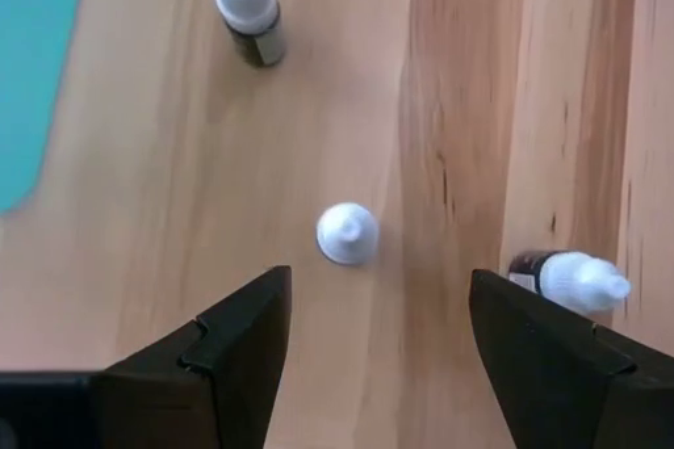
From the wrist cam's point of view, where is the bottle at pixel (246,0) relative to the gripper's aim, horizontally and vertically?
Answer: Left 0.040 metres, up 0.072 metres.
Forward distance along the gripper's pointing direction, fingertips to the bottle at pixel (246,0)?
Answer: 0.038 metres.
